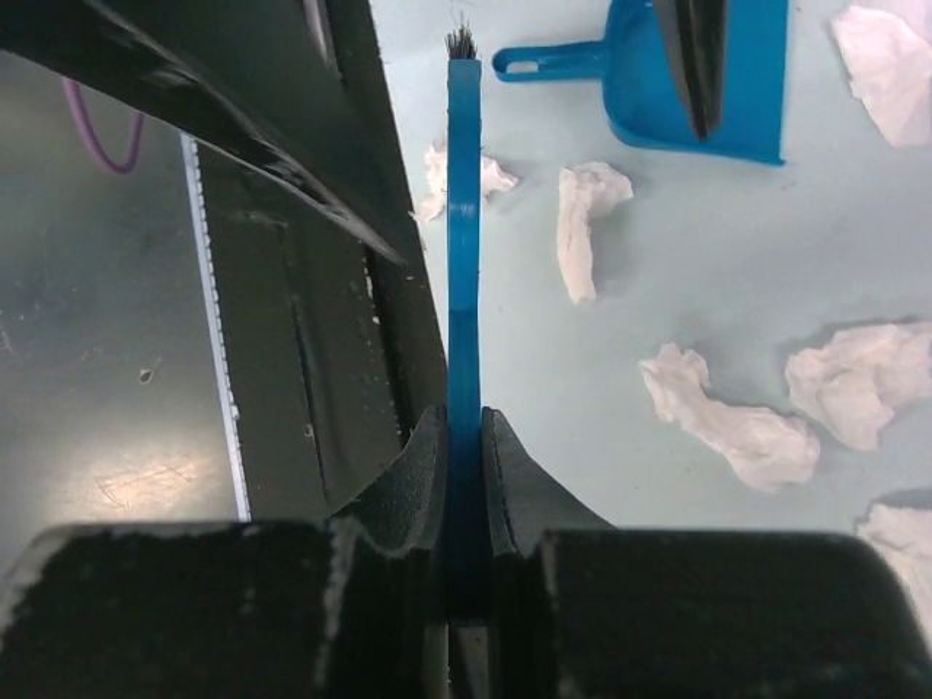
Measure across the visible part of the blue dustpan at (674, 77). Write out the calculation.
Physical span ≈ 18.5 cm
Edge pixels: (495, 70), (782, 82)
Span in the image = √((782 - 495)² + (82 - 70)²) = 287 px
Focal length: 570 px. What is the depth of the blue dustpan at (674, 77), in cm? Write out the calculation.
Distance from the camera = focal length × physical span / span in the image = 570 × 18.5 / 287 = 36.7 cm
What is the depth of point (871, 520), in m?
0.320
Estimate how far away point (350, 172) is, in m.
0.126
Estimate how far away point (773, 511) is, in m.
0.332
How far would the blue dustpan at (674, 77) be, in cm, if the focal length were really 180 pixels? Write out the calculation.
Distance from the camera = focal length × physical span / span in the image = 180 × 18.5 / 287 = 11.6 cm
